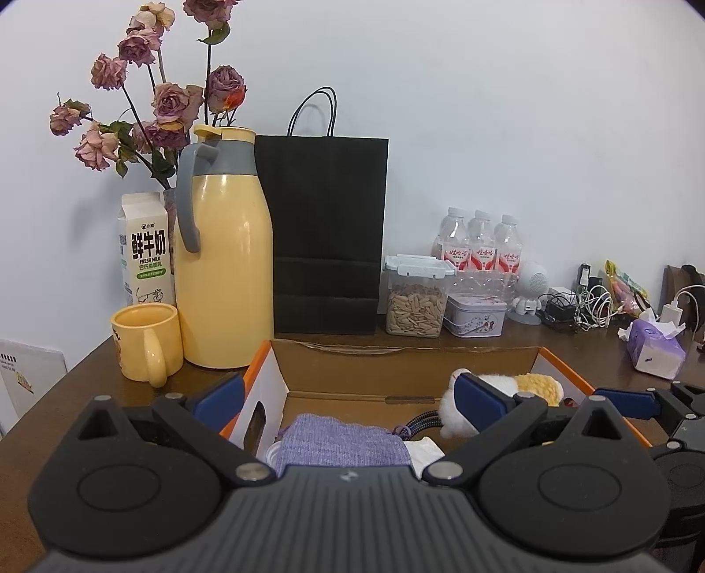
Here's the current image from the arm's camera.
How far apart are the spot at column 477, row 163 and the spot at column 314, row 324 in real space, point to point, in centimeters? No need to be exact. The distance of the spot at column 477, row 163 from the spot at column 314, row 324 is about 47 cm.
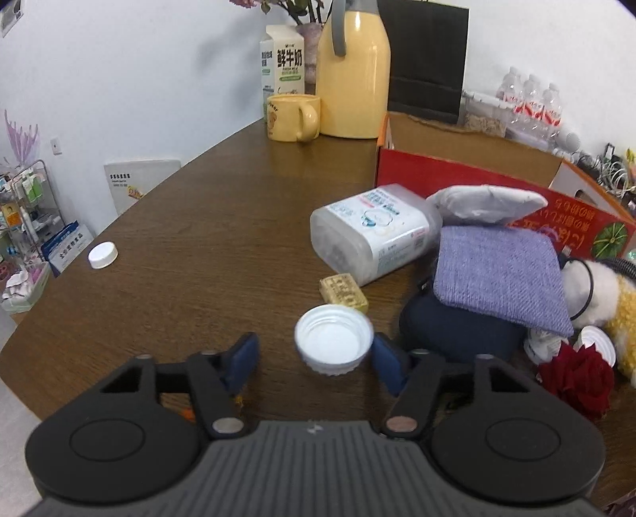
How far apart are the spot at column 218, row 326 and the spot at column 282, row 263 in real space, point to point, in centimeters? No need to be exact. The distance of the spot at column 218, row 326 from the spot at column 282, row 263 is about 7 cm.
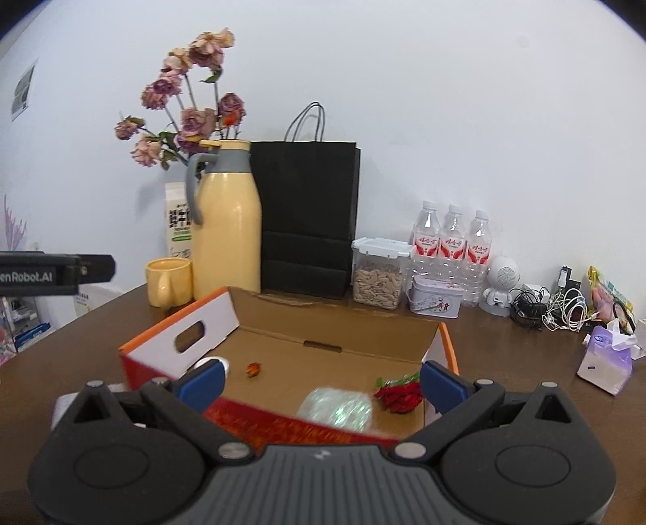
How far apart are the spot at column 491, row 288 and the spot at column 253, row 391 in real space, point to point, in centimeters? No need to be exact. The distance of the spot at column 491, row 288 from the spot at column 253, row 391 is about 59 cm.
